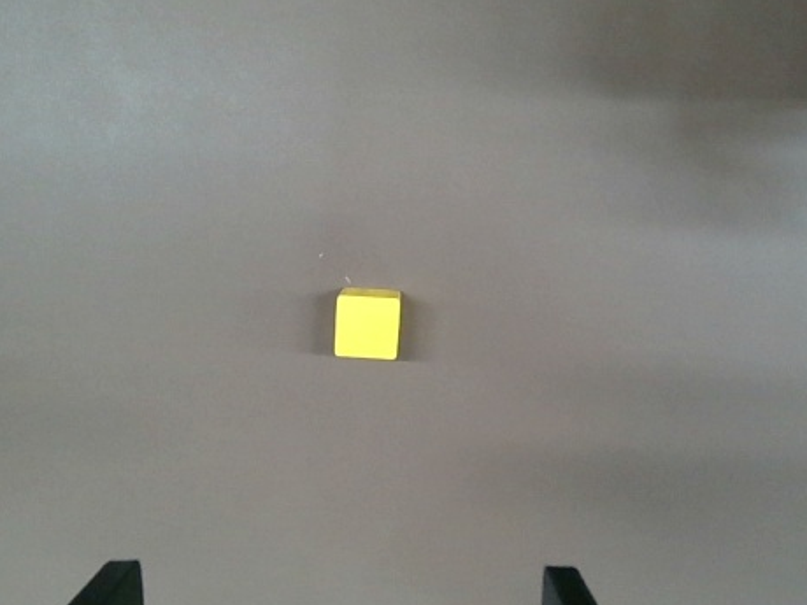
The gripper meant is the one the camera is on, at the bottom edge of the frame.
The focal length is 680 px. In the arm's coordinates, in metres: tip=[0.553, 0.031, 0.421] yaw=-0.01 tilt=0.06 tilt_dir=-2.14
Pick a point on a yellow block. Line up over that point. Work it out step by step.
Yellow block: at (367, 314)
Spot straight below the gripper: (391, 331)
Error right in the picture ≈ -0.018 m
Error up in the picture ≈ 0.013 m
Picture right, in the arm's axes = (cos(yaw), sin(yaw)) = (cos(-0.01), sin(-0.01)) = (1.000, -0.010)
Picture up, in the arm's axes = (-sin(yaw), cos(yaw)) = (0.010, 1.000)
Move = error right × picture right + error up × picture up = -0.018 × (1.000, -0.010) + 0.013 × (0.010, 1.000) = (-0.018, 0.013) m
Goal = tip + move = (0.553, 0.031) + (-0.018, 0.013) = (0.535, 0.044) m
Distance to move = √((-0.018)² + 0.013²) = 0.022 m
Lined up to begin with (within 0.02 m)? 0.022 ≥ 0.02, so no
